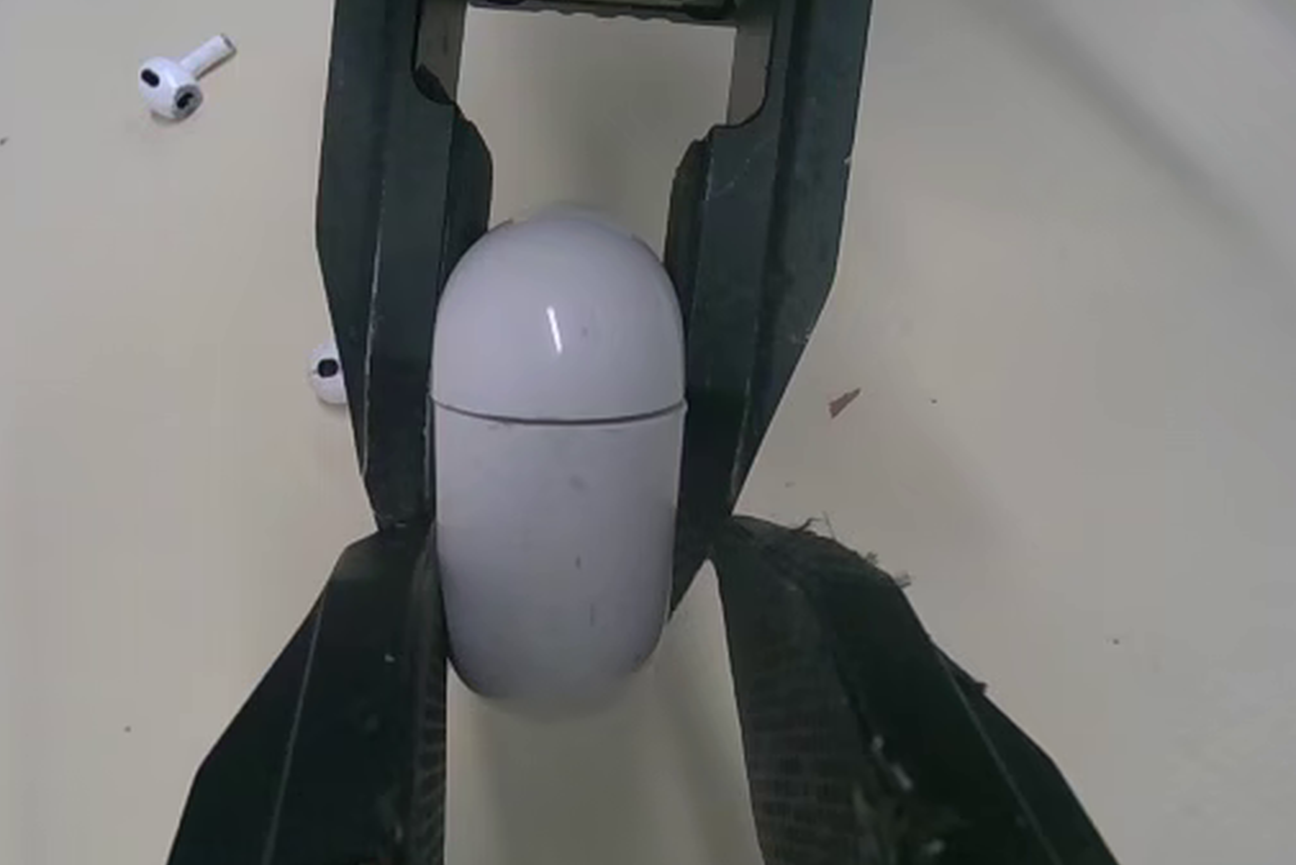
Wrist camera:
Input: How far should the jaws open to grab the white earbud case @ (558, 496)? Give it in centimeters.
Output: Approximately 2.1 cm.
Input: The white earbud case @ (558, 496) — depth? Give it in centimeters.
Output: Depth: 8.2 cm.
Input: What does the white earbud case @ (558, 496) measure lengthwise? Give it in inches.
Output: Approximately 1.7 in.
